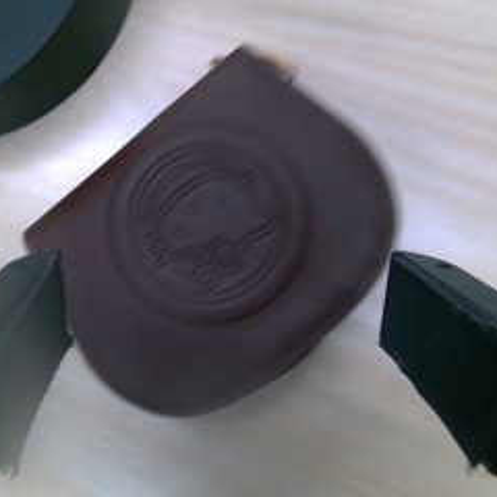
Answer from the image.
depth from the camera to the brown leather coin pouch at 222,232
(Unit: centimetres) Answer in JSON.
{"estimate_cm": 13.6}
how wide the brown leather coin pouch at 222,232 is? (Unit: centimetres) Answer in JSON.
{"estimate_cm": 10.5}
